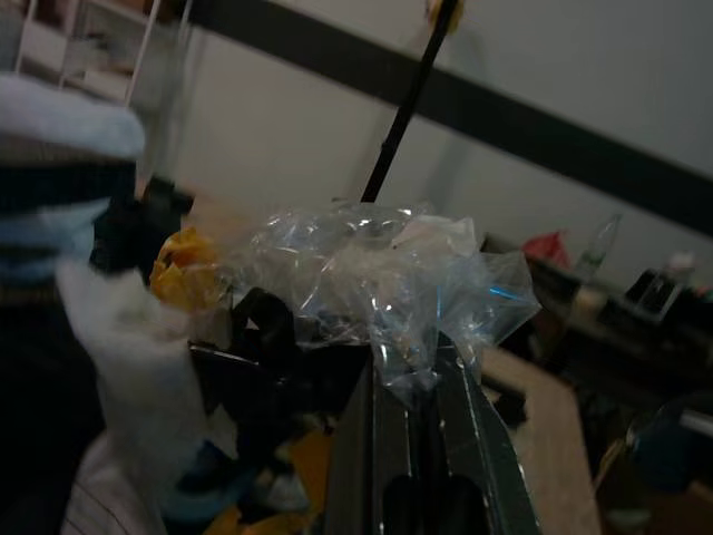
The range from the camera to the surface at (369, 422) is 0.073 m.
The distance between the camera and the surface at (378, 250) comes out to 0.114 m.
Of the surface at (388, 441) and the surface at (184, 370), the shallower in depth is the surface at (388, 441).
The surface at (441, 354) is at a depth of 0.087 m.
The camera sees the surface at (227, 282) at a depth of 0.128 m.
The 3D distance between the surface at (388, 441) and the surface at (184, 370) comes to 0.084 m.
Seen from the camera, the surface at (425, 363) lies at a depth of 0.084 m.
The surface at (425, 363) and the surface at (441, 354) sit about 0.005 m from each other.
